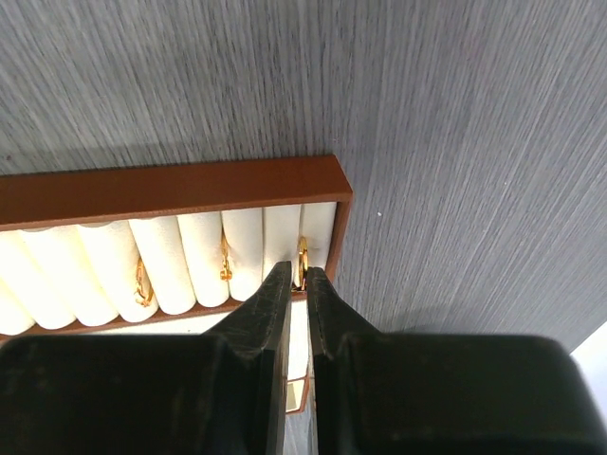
depth reading for the spot at pixel (22,288): 0.13 meters
the spot at pixel (223,140) camera range: 0.13 meters
the spot at pixel (168,246) depth estimate: 0.13 meters
front-most of the spot at pixel (315,285), the spot at pixel (242,244): The spot at pixel (315,285)
the spot at pixel (193,123) camera distance: 0.12 meters
Euclidean distance the spot at pixel (193,123) to the spot at pixel (168,246): 0.04 meters
